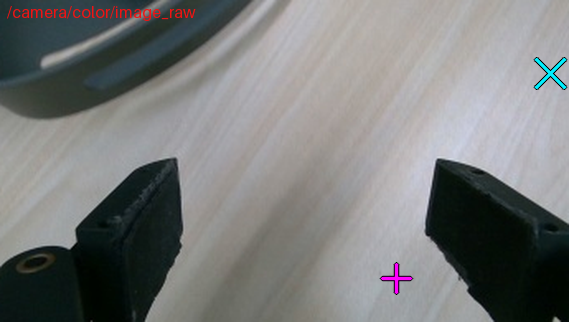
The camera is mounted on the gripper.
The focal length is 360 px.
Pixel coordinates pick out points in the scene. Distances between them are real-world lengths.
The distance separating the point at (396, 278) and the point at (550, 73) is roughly 12.9 cm.
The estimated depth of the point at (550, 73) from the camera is 18.2 cm.
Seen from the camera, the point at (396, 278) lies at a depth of 16.4 cm.
